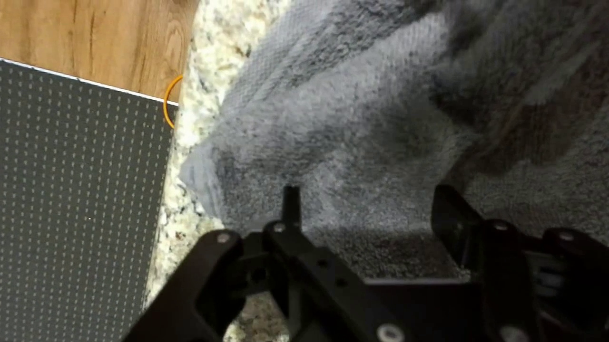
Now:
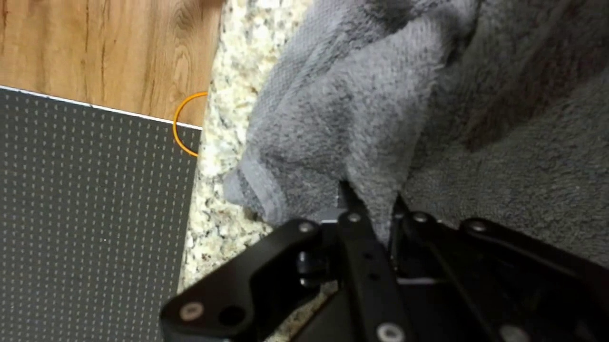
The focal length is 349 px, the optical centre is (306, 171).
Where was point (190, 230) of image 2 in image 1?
[164, 205]
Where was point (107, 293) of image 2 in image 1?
[90, 272]
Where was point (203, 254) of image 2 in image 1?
[177, 233]
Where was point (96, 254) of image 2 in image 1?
[80, 233]
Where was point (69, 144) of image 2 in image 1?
[54, 118]
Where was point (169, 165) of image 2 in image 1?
[158, 144]
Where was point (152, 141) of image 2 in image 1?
[141, 119]
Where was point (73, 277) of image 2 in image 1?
[55, 255]
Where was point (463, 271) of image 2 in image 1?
on the gripper
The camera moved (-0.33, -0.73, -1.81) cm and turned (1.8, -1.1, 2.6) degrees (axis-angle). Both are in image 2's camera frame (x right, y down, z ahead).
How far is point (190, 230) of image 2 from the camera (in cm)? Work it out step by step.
Same point in image 1: (164, 205)
Lens distortion: small
With the camera's turn undone = (164, 205) rotated by (-1.8, 1.1, -2.6) degrees = (173, 222)
Parallax in x = 173 - 190 = -17 px
Pixels from centre = 173 - 306 = -133 px
Depth = (focal length · move right - pixels from centre · move ahead) / parallax = (349 · (-0.33) - (-133) · (-1.81)) / (-17) = (-115.17 - 240.73) / (-17) = -355.9 / (-17) = 20.9 cm
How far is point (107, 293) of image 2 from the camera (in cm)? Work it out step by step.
Same point in image 1: (90, 272)
Lens distortion: small
With the camera's turn undone = (90, 272) rotated by (-1.8, 1.1, -2.6) degrees = (102, 292)
Parallax in x = 102 - 107 = -5 px, too small to triangulate
Depth by eye ≈ 113.2 cm
